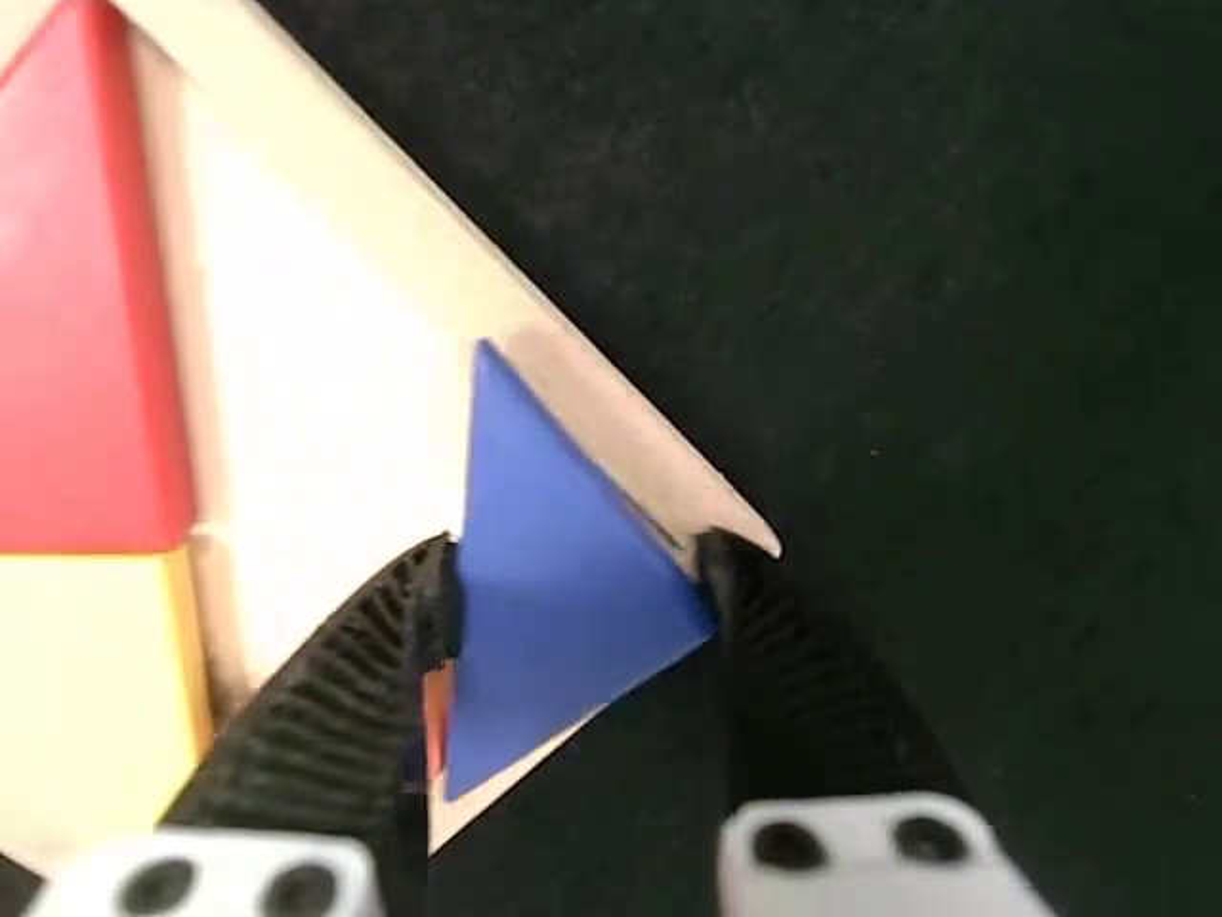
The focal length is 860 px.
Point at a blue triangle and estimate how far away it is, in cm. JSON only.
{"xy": [579, 602], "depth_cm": 12.4}
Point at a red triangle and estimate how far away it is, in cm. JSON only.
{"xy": [96, 478], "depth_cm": 12.1}
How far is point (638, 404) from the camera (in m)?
0.128
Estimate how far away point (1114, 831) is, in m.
0.161
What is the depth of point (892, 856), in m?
0.075
